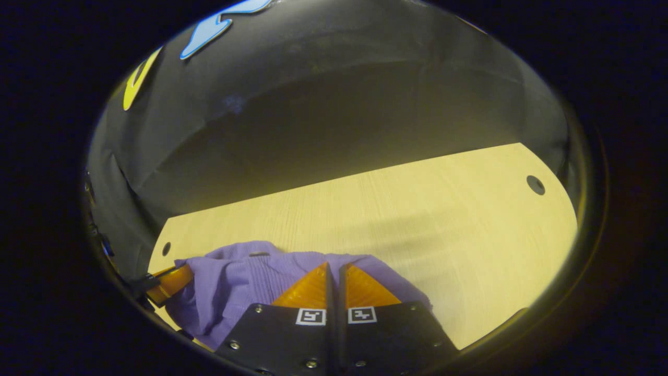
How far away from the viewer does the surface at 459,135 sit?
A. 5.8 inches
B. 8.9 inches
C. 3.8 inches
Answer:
B.
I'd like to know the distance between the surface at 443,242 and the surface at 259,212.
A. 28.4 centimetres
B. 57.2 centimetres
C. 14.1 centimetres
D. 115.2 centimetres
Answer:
A.
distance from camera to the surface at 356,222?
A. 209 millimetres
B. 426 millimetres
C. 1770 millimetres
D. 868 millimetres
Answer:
A.
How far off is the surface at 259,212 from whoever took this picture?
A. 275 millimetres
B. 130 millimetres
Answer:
A.
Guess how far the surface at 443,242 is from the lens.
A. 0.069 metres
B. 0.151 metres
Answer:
B.
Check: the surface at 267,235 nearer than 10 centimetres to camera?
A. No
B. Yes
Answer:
A.
